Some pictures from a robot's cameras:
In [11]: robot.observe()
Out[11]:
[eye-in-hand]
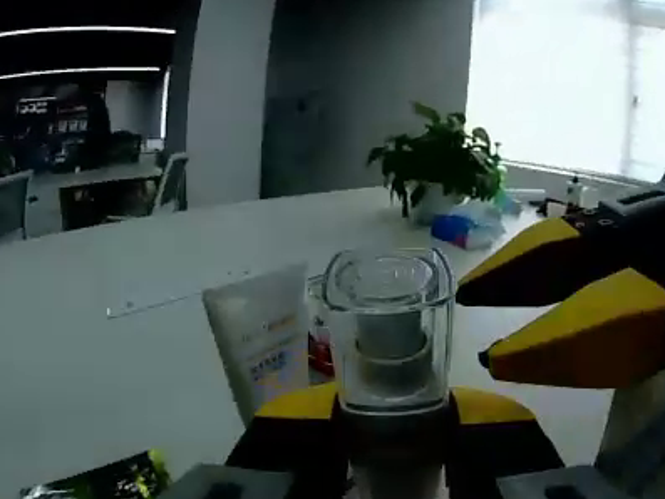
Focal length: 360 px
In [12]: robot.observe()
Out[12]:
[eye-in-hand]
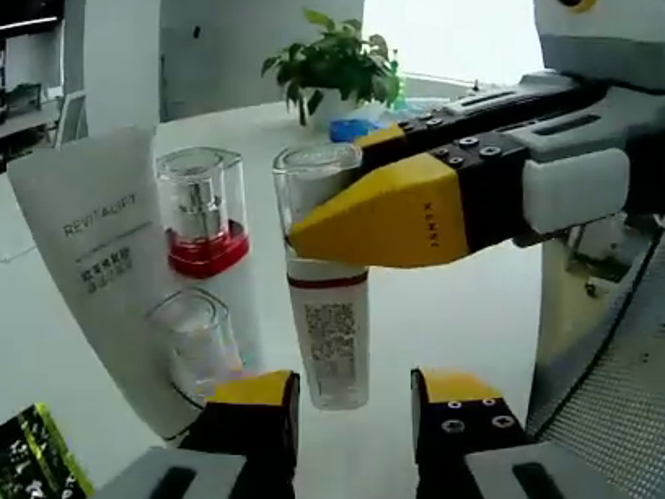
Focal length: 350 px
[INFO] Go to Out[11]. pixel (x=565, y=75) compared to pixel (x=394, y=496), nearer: Pixel (x=394, y=496)
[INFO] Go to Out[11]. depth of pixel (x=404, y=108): 268.9 cm
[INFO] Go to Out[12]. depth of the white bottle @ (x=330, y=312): 11.7 cm
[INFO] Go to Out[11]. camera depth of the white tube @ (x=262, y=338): 17.0 cm
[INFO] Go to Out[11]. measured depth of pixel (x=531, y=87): 199.3 cm
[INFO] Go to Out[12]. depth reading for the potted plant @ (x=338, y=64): 83.0 cm
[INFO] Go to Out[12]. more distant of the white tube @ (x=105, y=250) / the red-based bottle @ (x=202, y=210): The red-based bottle
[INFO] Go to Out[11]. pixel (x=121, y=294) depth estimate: 53.2 cm
